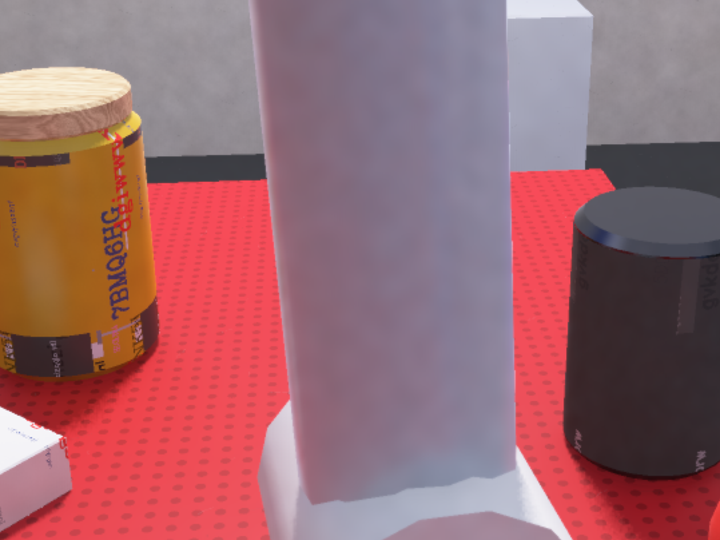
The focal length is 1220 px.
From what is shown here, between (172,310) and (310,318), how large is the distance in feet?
1.346

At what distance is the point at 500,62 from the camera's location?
0.268m

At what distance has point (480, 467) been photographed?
30.0 cm

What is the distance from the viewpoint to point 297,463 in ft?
1.057

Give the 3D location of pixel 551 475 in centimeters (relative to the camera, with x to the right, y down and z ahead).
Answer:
(8.3, 8.9, 52.8)

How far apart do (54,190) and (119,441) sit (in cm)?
12.0

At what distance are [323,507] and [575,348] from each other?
0.240 metres

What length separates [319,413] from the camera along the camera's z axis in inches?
11.69

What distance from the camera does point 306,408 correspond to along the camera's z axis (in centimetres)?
30.0

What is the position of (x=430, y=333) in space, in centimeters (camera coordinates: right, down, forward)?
(1.6, 1.5, 27.9)

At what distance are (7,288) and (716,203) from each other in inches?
13.10

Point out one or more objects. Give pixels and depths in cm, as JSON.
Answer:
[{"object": "jar", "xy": [58, 221], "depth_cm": 57.3}, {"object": "can", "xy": [655, 330], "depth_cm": 49.0}]

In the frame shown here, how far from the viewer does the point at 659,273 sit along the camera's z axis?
480mm

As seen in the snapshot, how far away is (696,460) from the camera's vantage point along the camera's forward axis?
0.517 meters

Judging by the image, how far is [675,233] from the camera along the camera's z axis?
1.602 ft
